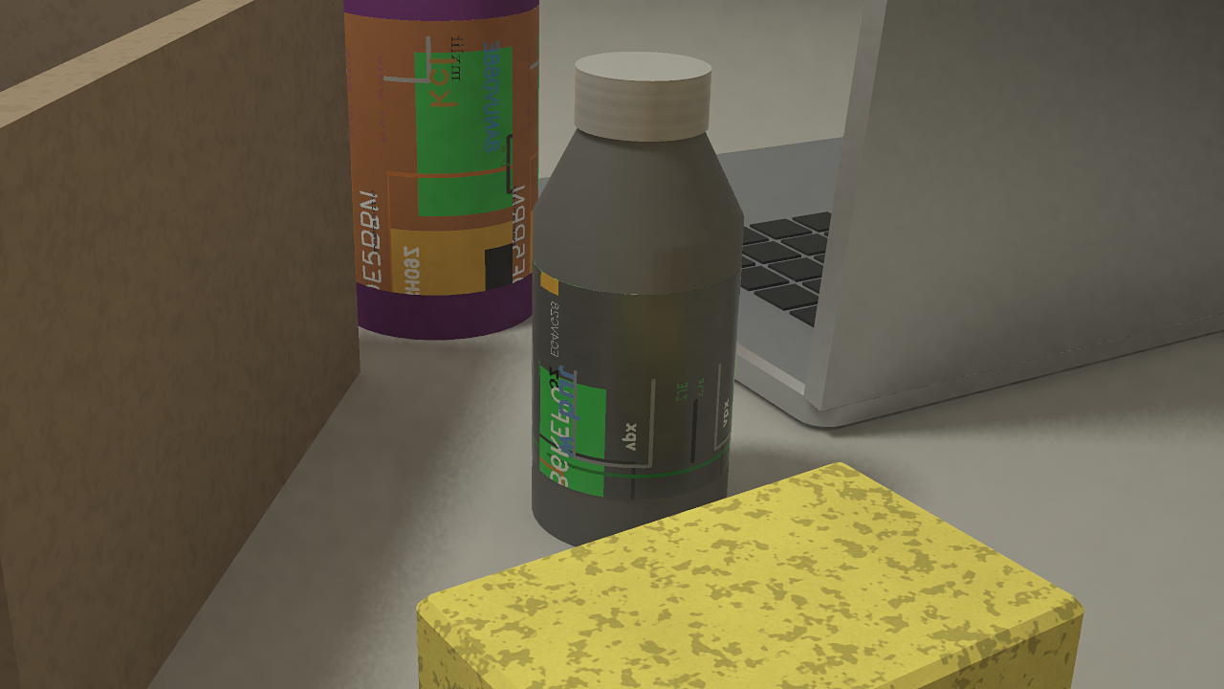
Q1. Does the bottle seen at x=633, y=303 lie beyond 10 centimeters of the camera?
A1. yes

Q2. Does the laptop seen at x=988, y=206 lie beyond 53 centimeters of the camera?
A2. no

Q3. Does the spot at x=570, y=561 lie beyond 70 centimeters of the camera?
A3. no

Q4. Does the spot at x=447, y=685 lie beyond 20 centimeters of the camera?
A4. yes

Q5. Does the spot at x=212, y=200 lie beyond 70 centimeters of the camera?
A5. no

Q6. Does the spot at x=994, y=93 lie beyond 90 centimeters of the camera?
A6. no

